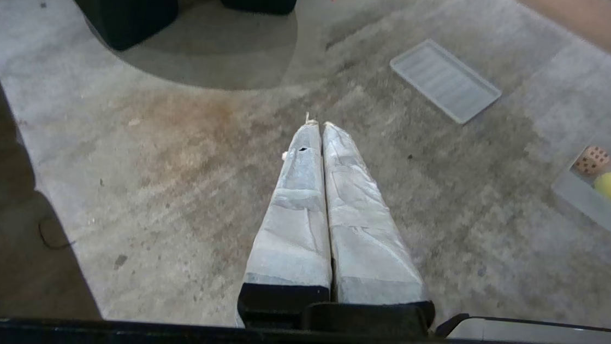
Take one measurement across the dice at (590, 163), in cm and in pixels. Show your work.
Physical span ≈ 7.0 cm
Endpoints: (583, 173), (602, 149)
Apparent span = sqrt((602 - 583)^2 + (173 - 149)^2) = 31 px
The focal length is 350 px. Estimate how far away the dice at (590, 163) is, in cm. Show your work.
Depth = focal length * physical span / apparent span = 350 * 7.0 / 31 = 79.0 cm
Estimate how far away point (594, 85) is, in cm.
101.8
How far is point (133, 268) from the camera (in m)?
0.695
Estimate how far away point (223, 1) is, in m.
1.125
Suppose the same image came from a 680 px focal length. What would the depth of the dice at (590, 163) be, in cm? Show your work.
Depth = focal length * physical span / apparent span = 680 * 7.0 / 31 = 153.5 cm
